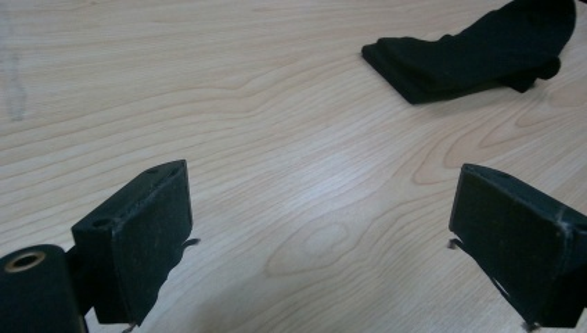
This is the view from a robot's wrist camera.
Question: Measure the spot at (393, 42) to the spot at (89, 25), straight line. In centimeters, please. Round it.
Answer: 24 cm.

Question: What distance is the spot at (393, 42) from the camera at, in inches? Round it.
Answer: 10 in.

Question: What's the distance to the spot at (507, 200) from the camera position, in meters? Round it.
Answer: 0.07 m.

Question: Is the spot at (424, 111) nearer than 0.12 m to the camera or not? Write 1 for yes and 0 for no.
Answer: 0

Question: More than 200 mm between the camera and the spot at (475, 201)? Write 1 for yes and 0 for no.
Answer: 0

